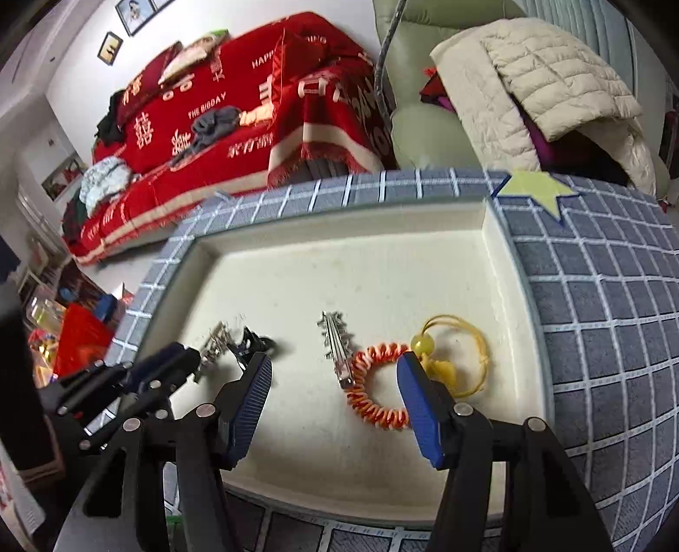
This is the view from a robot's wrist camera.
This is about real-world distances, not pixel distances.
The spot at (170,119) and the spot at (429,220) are 1845 mm apart.
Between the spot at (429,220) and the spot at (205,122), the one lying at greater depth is the spot at (205,122).
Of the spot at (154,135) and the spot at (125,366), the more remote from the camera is the spot at (154,135).
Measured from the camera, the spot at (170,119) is 1253 mm away.
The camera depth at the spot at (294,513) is 109 mm.
